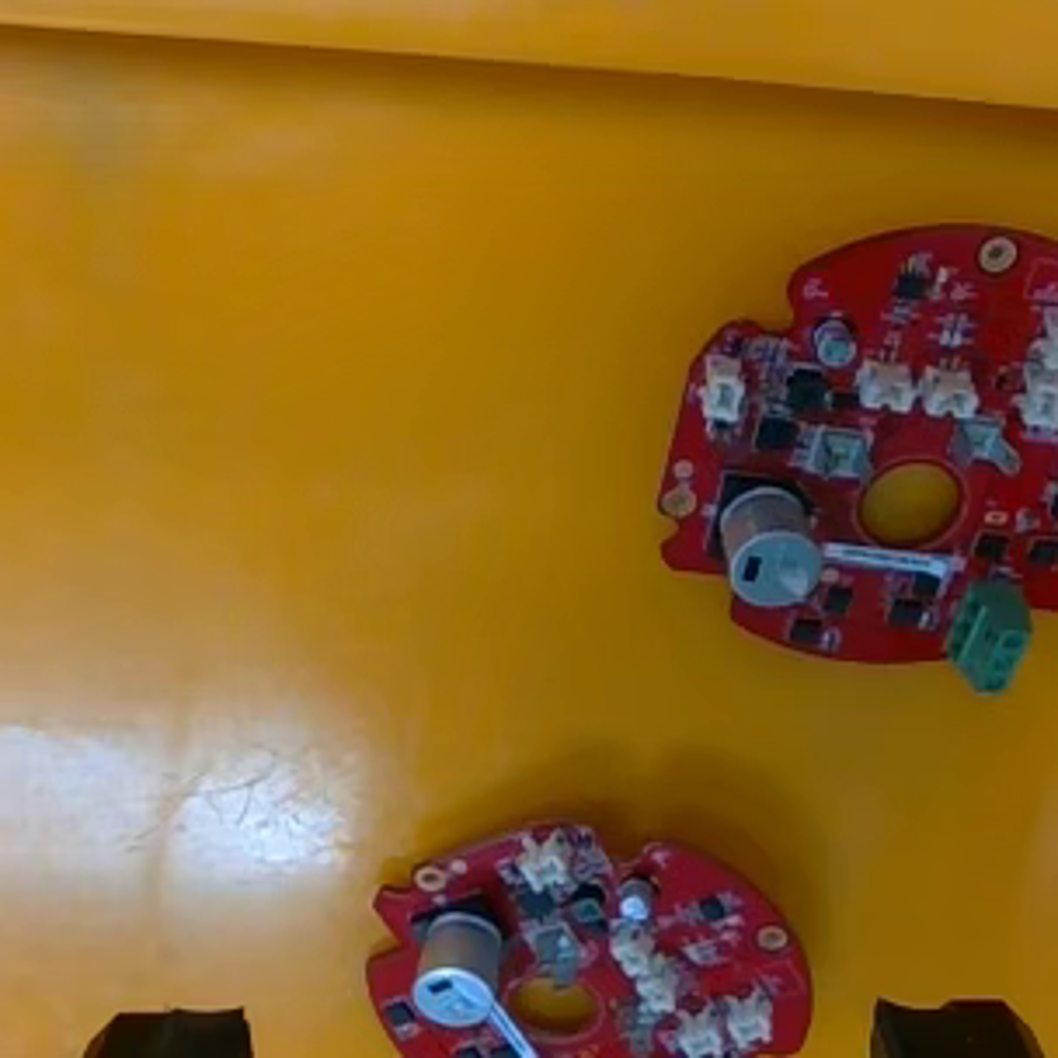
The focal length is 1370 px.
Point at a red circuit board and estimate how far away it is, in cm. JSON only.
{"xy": [711, 937], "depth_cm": 27.5}
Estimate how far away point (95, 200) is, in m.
0.227
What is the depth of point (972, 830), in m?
0.287
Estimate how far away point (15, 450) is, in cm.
24.2
